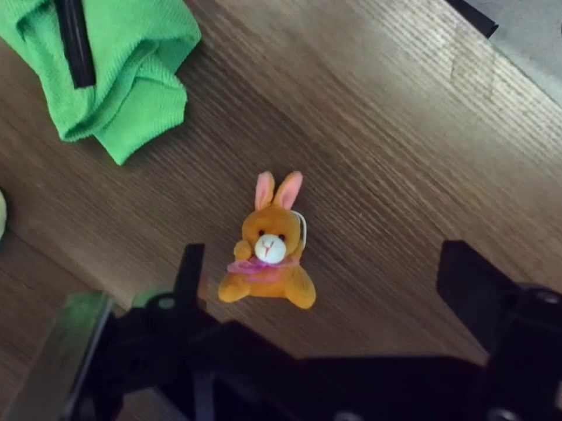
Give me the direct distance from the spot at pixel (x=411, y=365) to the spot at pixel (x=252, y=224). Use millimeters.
186 millimeters

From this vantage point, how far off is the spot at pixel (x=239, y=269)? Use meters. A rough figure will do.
0.26 meters

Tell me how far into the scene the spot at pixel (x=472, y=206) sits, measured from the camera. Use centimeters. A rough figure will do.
29 centimeters

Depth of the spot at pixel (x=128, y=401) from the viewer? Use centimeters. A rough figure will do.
34 centimeters

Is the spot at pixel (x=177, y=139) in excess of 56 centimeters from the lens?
nope

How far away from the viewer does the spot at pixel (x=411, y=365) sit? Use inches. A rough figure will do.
4 inches

